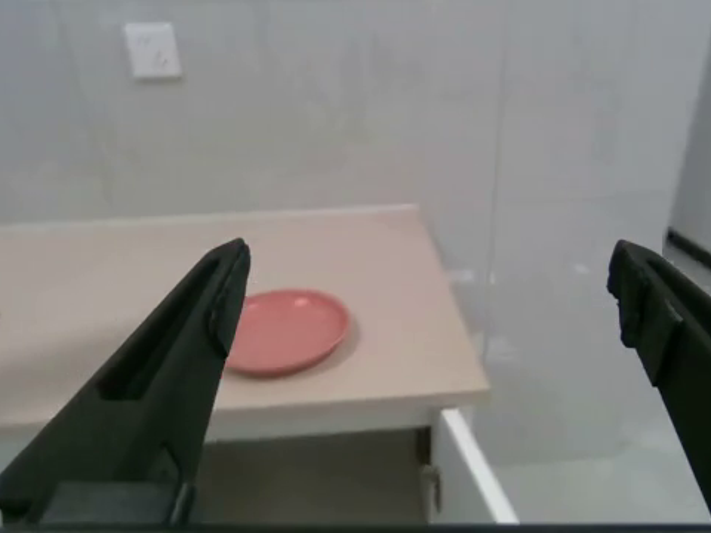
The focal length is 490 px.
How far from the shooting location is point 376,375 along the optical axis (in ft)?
1.666

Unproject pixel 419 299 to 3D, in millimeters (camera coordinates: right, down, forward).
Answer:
(86, 45, 640)

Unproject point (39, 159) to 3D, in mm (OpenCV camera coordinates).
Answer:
(-594, -203, 967)

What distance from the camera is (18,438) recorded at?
484 mm

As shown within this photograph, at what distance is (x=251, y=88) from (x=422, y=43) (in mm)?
322

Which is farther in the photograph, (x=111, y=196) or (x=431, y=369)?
(x=111, y=196)

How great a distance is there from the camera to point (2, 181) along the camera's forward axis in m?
0.989

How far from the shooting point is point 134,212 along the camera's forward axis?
1.024m

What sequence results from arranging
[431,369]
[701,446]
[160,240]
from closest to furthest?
[701,446]
[431,369]
[160,240]

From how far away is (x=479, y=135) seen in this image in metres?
0.947

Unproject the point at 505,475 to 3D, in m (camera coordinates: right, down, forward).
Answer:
(0.403, 0.562, 1.263)

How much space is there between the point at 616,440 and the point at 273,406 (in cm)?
126.1

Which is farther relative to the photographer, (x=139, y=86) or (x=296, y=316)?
(x=139, y=86)

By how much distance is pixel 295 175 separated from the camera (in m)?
0.986

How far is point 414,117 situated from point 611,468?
3.437 ft

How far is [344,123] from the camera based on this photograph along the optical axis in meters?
0.935

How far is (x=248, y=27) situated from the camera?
2.790 ft

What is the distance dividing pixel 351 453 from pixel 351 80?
673mm

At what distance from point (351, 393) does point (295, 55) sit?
0.643 metres

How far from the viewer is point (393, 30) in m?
0.852

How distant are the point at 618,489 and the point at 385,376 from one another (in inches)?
40.68

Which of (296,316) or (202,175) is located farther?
(202,175)

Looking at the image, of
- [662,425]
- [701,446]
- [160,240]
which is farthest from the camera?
[662,425]
